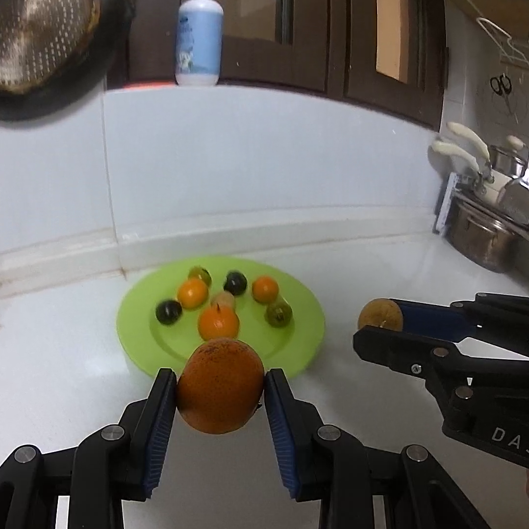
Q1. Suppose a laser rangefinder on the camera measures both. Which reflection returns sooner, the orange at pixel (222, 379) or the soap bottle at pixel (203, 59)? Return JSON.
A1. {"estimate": "the orange"}

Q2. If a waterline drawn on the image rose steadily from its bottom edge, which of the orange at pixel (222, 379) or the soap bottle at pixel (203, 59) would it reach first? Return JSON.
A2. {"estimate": "the orange"}

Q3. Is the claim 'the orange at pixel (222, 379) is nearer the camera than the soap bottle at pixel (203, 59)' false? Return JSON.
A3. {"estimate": "no"}

